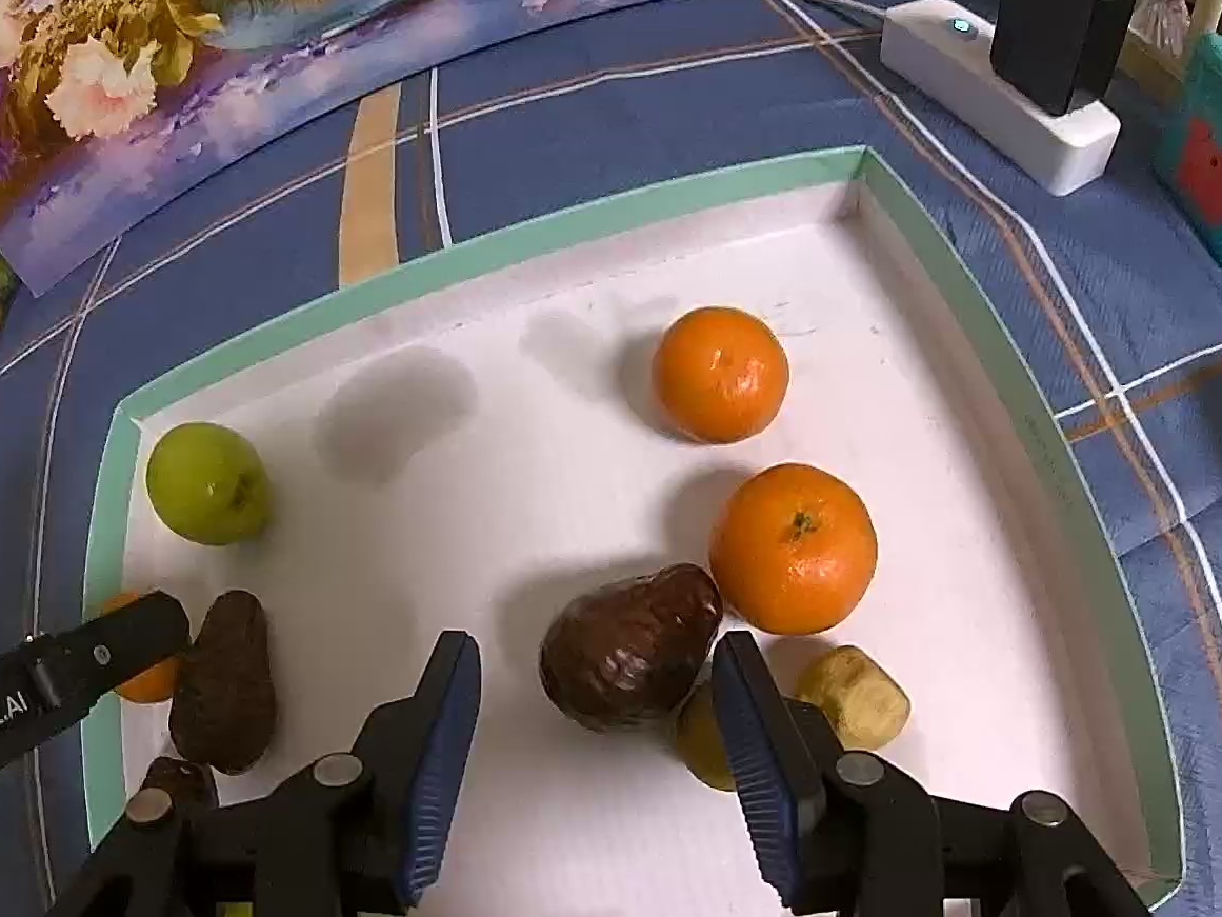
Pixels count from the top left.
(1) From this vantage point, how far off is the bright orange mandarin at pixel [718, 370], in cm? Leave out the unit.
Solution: 15.3
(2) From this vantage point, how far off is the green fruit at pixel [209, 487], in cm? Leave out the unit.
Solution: 17.1
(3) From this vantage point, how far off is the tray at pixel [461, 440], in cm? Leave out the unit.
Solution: 19.3
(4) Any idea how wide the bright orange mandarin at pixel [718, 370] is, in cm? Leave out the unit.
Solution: 3.4
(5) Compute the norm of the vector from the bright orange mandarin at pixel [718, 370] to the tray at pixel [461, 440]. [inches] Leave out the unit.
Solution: 3.2
